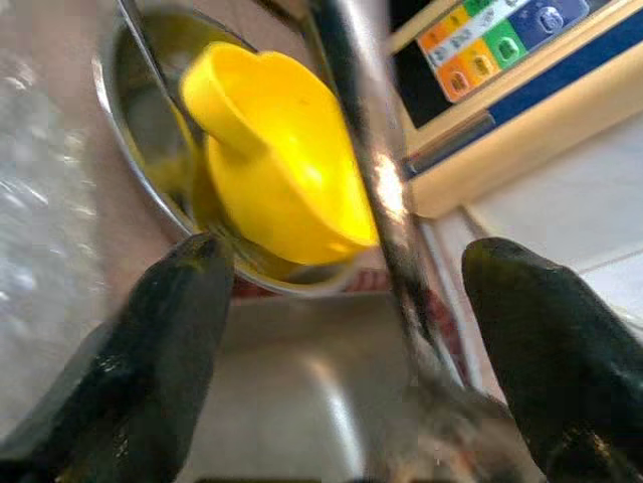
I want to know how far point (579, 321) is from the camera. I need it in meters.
0.063 meters
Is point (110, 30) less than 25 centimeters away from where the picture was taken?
Yes
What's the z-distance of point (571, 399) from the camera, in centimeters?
6.3 centimeters
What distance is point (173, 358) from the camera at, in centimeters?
6.6 centimeters
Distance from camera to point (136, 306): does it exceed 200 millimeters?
No
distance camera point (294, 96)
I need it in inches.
8.9 inches
